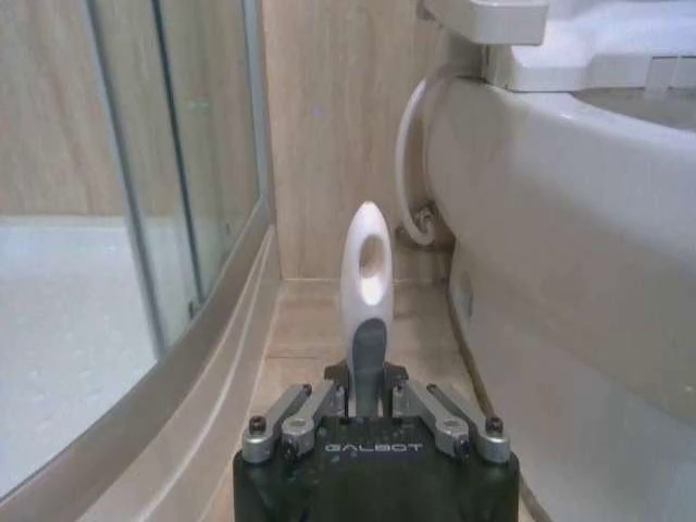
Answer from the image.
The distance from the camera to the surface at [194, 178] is 508 millimeters.
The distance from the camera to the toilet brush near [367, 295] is 158 millimeters.
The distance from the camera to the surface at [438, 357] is 768 millimeters.
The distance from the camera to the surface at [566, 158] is 341 millimeters.
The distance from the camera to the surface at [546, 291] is 416 millimeters.
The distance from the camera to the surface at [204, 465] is 500 millimeters.
